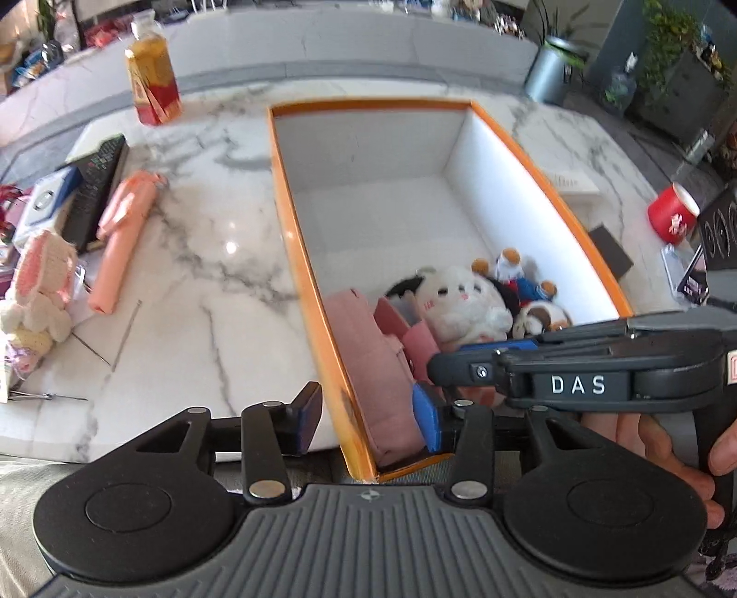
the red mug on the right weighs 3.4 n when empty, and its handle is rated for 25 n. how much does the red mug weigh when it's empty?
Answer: 3.4 n
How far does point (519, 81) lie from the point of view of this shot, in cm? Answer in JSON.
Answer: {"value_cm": 163.9}
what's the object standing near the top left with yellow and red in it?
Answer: a bottle of liquid
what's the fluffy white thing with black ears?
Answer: a plush toy
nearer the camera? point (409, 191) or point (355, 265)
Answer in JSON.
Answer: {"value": "point (355, 265)"}
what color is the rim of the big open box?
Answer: the rim of the box is orange.
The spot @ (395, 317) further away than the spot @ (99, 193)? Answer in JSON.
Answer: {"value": false}
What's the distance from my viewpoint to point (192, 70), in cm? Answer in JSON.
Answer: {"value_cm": 123.0}
